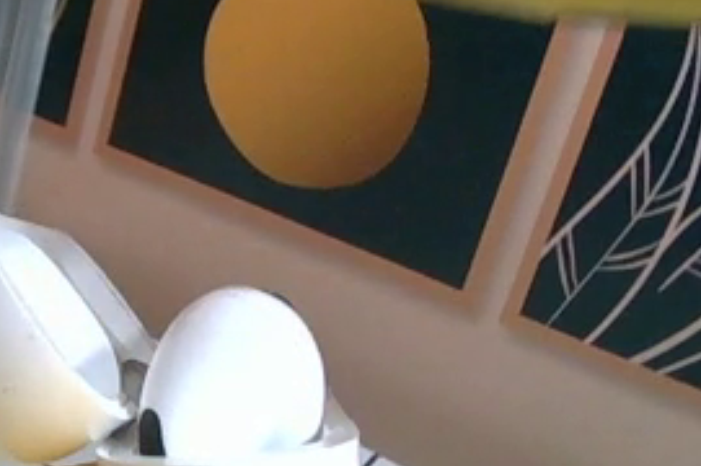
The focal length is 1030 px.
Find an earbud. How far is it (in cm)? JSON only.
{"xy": [236, 379], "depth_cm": 8.0}
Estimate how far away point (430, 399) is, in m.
0.743
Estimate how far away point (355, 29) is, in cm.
73.5
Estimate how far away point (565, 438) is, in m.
0.702
